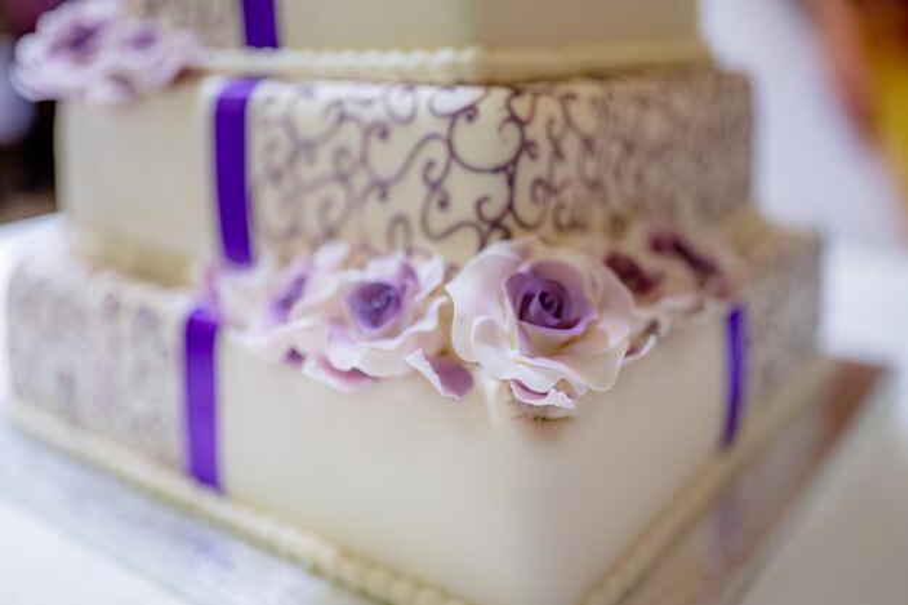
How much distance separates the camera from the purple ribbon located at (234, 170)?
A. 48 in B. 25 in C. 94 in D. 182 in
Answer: B
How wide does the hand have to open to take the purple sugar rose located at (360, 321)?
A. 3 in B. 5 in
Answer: A
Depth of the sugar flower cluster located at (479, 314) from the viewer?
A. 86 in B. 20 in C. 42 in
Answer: B
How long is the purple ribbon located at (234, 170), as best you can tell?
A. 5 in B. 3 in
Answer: B
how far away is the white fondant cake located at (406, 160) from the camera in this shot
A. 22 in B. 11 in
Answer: A
